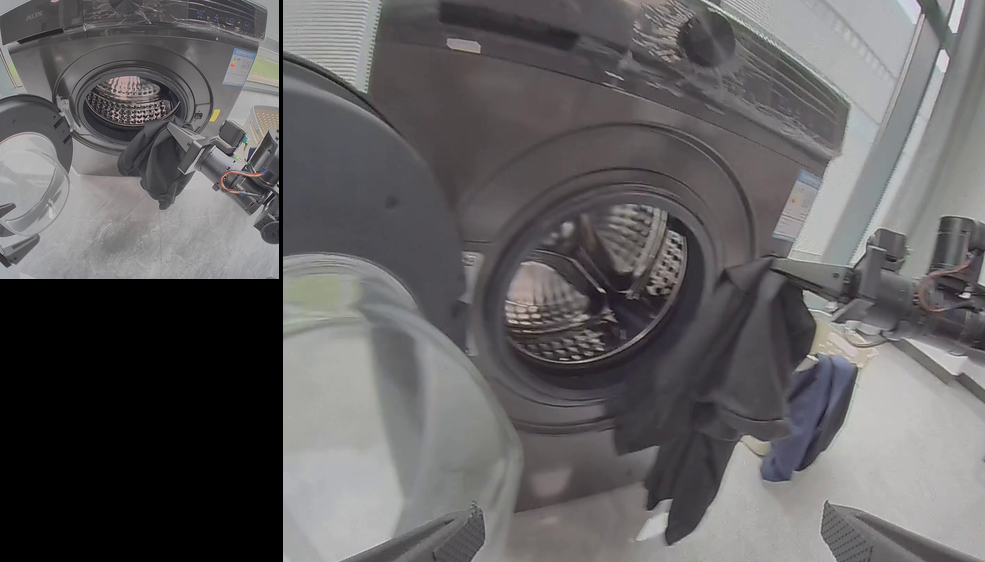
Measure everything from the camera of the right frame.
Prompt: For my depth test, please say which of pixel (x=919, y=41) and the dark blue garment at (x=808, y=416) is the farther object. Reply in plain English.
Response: It would be pixel (x=919, y=41).

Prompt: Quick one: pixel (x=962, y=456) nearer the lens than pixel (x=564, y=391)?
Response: Nope.

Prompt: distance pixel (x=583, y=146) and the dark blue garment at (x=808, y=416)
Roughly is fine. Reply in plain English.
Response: Around 75 centimetres, point to point.

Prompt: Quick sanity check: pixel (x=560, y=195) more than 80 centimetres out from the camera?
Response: Nope.

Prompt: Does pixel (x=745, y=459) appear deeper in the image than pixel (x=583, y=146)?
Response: Yep.

